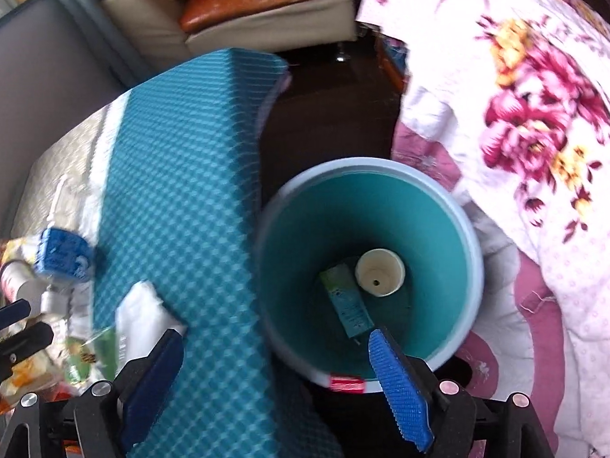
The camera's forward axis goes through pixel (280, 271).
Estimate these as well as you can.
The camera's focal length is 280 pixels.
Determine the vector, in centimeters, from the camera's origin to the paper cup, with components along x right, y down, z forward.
(15.9, 2.0, 40.6)
